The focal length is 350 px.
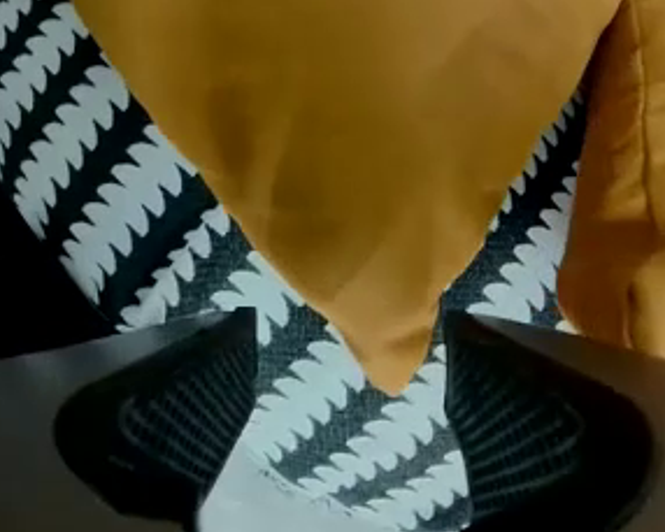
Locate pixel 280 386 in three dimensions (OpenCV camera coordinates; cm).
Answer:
(-3.4, 8.1, 24.2)

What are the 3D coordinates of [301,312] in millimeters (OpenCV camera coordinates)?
(-20, 30, 232)

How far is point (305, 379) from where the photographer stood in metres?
0.241

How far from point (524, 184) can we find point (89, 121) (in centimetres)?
30.5

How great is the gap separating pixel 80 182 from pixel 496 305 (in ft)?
0.965

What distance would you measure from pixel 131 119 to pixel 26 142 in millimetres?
92

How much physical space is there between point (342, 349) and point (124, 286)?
0.149 meters

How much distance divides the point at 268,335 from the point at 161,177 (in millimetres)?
123

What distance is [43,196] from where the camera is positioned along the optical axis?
0.691 ft

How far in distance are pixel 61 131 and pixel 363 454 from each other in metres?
0.308

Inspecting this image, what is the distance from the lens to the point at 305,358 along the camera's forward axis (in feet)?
0.781

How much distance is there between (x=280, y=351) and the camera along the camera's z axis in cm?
23.7

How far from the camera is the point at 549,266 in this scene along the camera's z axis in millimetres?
230

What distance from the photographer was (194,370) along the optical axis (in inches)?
3.04

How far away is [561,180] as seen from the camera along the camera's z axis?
0.715ft

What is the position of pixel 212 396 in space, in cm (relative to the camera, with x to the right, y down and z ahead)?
(-2.9, 3.3, 8.8)

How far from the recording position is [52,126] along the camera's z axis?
0.200 meters

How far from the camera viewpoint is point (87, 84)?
194mm
